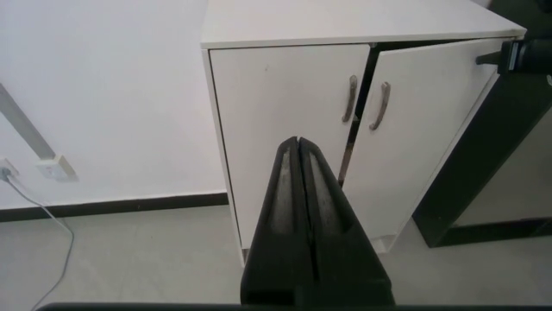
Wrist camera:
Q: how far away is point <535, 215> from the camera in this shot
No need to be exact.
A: 1.06 m
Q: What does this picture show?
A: A robot's or hand-held gripper's dark jaws are in front of a piece of white furniture standing against a white wall on a pale floor.
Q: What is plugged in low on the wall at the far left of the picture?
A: A power cord
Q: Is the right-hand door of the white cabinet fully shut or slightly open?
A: It is slightly open.
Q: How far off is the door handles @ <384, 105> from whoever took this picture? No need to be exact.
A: 0.56 m
